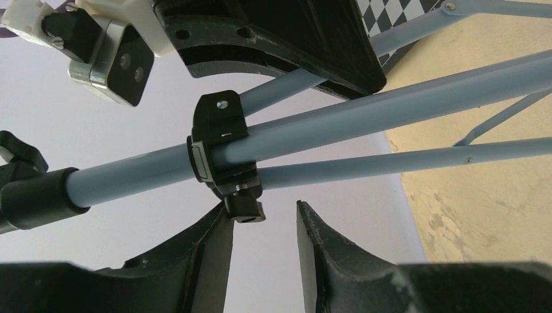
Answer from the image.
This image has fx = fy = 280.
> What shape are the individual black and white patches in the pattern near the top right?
Square
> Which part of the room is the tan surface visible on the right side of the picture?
Floor
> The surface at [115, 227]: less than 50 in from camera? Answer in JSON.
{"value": true}
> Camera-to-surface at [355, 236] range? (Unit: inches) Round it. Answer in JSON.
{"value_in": 24}
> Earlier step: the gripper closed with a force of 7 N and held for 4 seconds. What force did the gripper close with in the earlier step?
The gripper closed with a force of 7 N.
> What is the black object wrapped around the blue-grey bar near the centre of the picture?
A black clamp or collar
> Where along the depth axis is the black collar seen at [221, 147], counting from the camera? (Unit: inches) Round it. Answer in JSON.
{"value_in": 5}
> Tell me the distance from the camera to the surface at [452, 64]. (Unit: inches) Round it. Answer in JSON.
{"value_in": 15}
